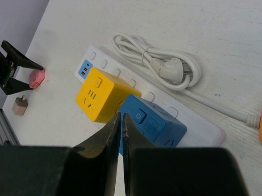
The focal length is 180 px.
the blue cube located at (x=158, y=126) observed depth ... 17.0cm.
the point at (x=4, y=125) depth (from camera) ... 61.6cm.
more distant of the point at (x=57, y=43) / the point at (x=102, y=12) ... The point at (x=57, y=43).
